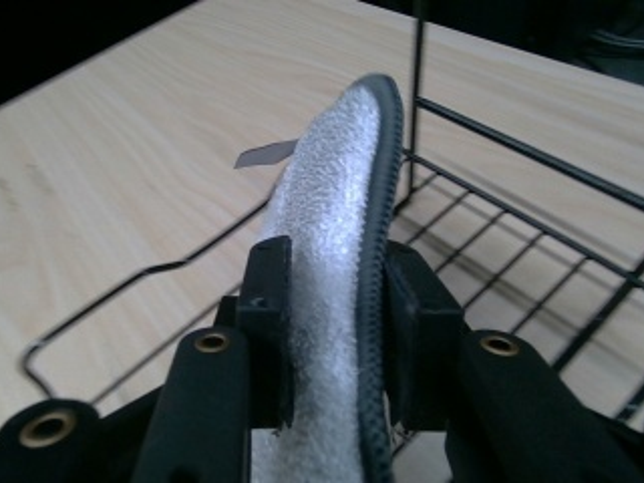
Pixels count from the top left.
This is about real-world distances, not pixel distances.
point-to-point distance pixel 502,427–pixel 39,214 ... 31.6 centimeters.
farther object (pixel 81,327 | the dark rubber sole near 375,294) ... Pixel 81,327.
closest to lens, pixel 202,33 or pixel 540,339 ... Pixel 540,339.
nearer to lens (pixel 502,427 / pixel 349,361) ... Pixel 502,427.
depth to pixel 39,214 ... 28.3 centimeters.
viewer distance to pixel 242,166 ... 28.4 centimeters.
